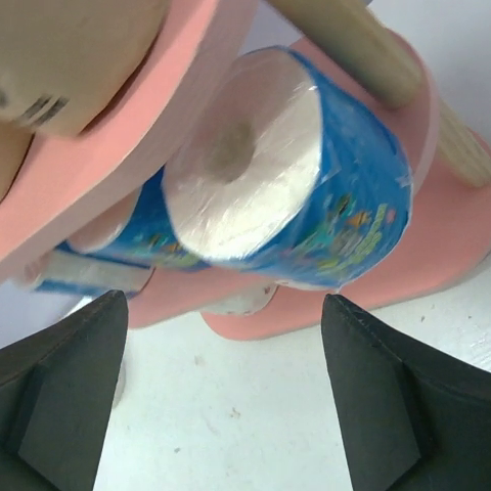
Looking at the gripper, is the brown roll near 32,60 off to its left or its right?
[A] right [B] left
B
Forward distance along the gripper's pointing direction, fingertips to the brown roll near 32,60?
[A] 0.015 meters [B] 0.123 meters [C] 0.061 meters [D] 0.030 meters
C
